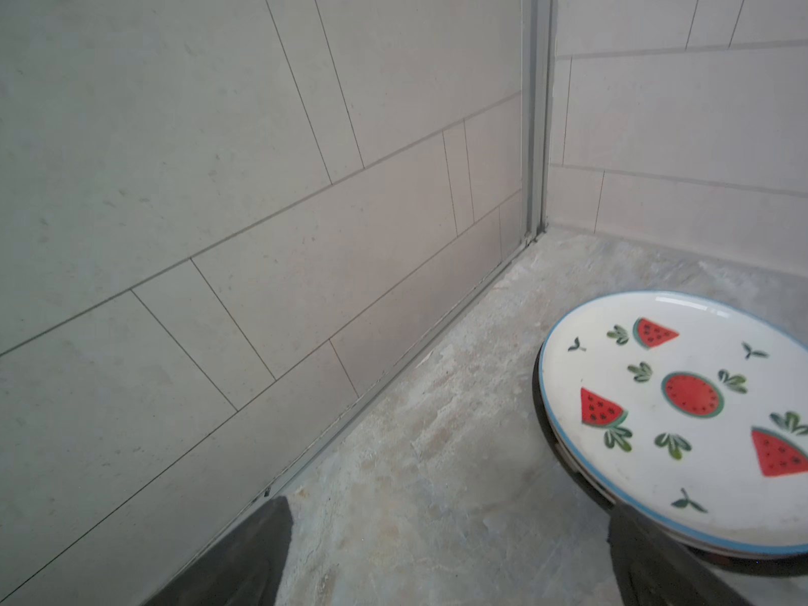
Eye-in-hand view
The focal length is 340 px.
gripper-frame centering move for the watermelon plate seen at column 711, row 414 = right 19.0 cm and down 7.6 cm
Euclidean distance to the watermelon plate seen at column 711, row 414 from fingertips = 24.0 cm
